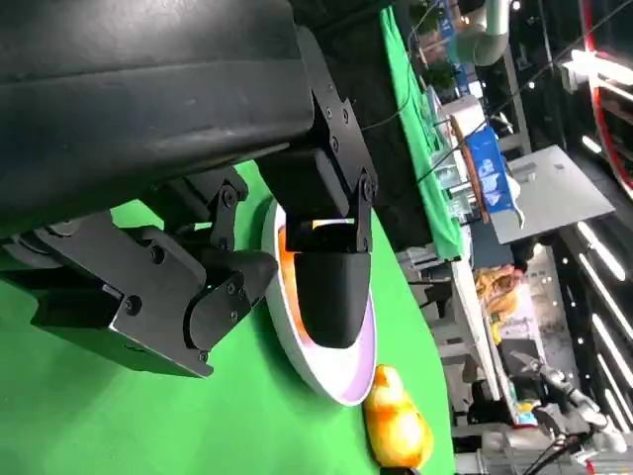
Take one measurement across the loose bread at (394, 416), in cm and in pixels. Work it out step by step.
Actual size ≈ 5.6 cm
Endpoints: (365, 421), (419, 412)
Apparent size = √((419 − 365)² + (421 − 412)²) = 55 px
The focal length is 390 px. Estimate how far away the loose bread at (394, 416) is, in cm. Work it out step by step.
Distance from the camera = focal length × actual size ÷ apparent size = 390 × 5.6 ÷ 55 = 39.7 cm
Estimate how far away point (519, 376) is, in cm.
270.2
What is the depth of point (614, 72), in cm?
471.8
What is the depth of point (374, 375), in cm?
40.5
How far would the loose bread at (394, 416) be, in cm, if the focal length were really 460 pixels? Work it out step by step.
Distance from the camera = focal length × actual size ÷ apparent size = 460 × 5.6 ÷ 55 = 46.8 cm
